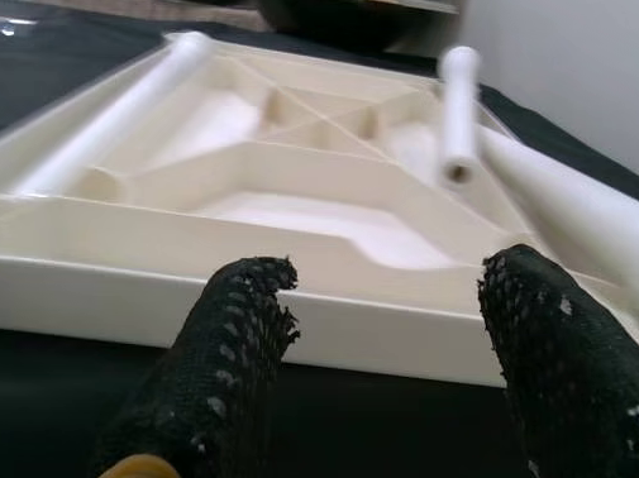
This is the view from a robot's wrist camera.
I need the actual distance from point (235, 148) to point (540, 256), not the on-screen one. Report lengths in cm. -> 21.5
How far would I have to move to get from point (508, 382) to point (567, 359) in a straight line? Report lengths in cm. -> 1.9
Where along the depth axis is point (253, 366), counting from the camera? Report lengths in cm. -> 7.3
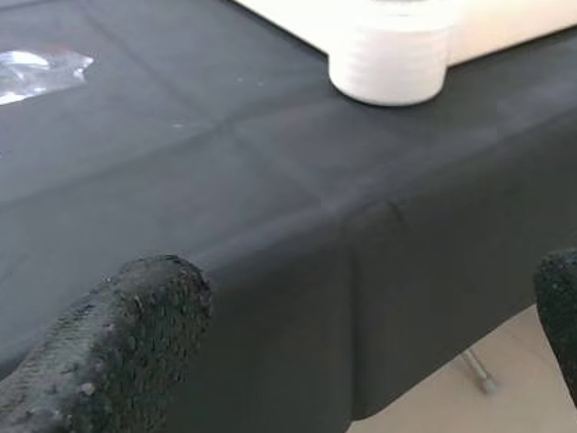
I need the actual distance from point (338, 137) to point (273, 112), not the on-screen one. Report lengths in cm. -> 3.6
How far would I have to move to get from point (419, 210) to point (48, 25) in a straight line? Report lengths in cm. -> 25.1
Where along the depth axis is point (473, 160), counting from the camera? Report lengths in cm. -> 23.5
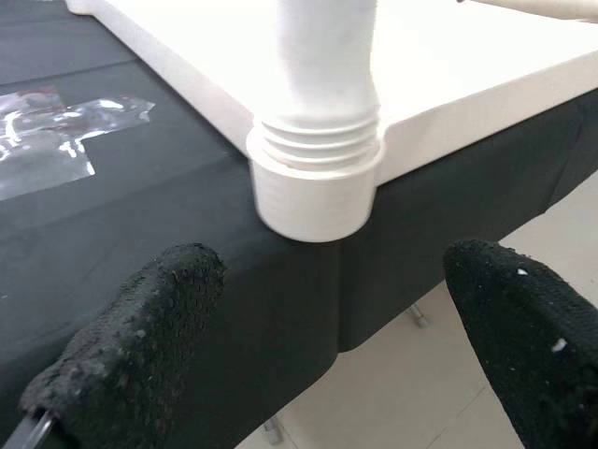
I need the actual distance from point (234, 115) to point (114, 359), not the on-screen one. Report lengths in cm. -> 19.0
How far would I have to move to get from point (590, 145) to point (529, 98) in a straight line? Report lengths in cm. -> 13.5
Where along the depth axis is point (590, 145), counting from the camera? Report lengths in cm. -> 34.7
